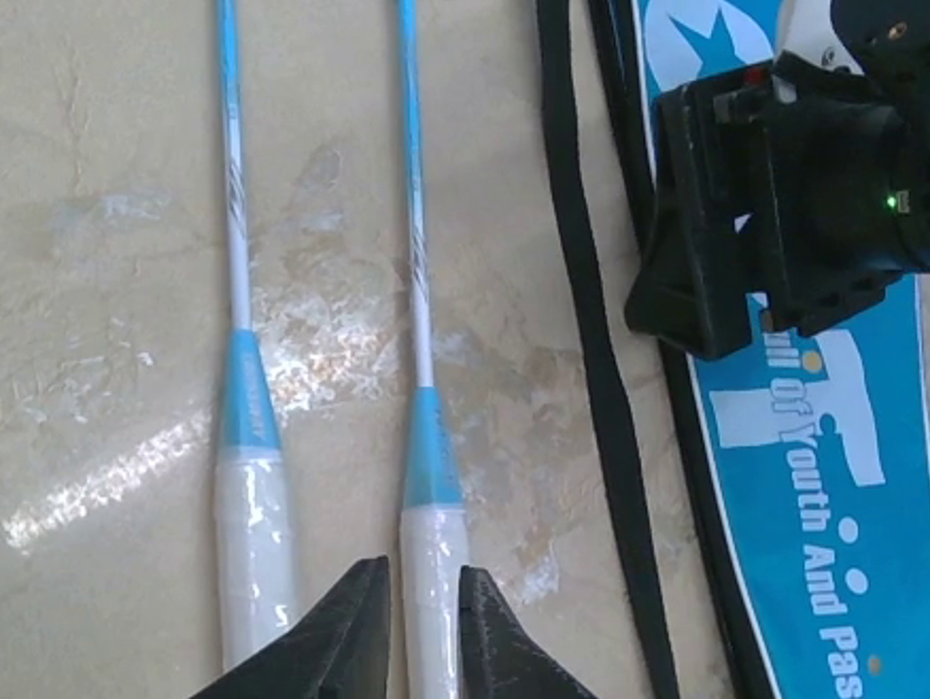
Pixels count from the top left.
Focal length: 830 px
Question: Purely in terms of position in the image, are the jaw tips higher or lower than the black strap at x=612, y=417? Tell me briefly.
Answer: In the image, the jaw tips appear lower than the black strap at x=612, y=417.

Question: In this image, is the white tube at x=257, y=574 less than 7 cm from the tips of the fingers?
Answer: no

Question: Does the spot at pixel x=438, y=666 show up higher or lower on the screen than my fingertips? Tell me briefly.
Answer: The spot at pixel x=438, y=666 is lower in the photo.

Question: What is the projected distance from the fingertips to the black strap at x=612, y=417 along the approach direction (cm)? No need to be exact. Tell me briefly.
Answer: The black strap at x=612, y=417: 18 cm.

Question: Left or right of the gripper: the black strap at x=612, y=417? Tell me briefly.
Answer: Should be right.

